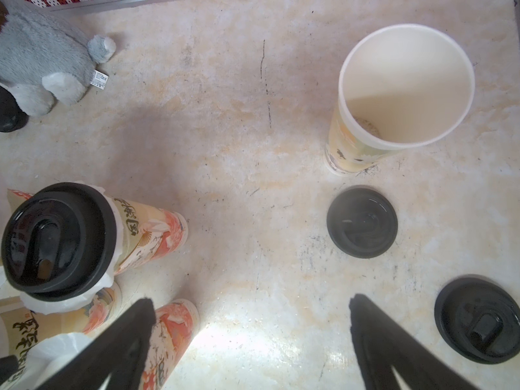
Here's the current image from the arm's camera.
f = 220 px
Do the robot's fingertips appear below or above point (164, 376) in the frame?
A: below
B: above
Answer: B: above
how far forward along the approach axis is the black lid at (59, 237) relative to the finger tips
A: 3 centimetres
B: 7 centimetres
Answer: B: 7 centimetres
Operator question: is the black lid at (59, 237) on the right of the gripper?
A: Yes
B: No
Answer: B: No
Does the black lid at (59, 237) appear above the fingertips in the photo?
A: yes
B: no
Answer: A: yes
